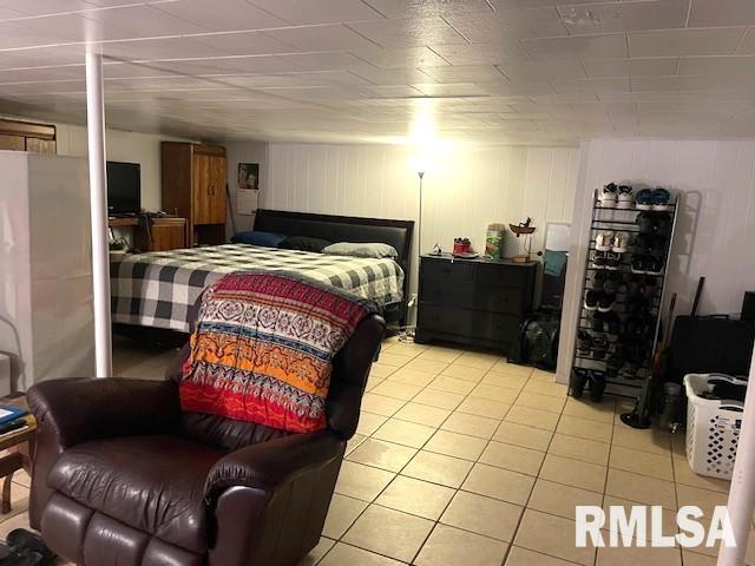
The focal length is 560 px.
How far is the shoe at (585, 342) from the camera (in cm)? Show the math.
Edges: (584, 330), (584, 355)
Physical size parallel to the image plane ≈ 18.3 cm
Apparent size = 355 - 330 = 25 px
Distance = focal length * physical size / apparent size = 560 * 18.3 / 25 = 409.9 cm
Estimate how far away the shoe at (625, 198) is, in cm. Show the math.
Edges: (625, 184), (625, 208)
Physical size parallel to the image plane ≈ 17.5 cm
Apparent size = 208 - 184 = 24 px
Distance = focal length * physical size / apparent size = 560 * 17.5 / 24 = 408.3 cm
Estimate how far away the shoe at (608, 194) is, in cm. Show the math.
Edges: (608, 182), (608, 207)
Physical size parallel to the image plane ≈ 18.1 cm
Apparent size = 207 - 182 = 25 px
Distance = focal length * physical size / apparent size = 560 * 18.1 / 25 = 405.4 cm
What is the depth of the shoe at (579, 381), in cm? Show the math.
Edges: (580, 368), (576, 399)
Physical size parallel to the image plane ≈ 23.2 cm
Apparent size = sqrt((580 - 576)^2 + (399 - 368)^2) = 31 px
Distance = focal length * physical size / apparent size = 560 * 23.2 / 31 = 419.1 cm
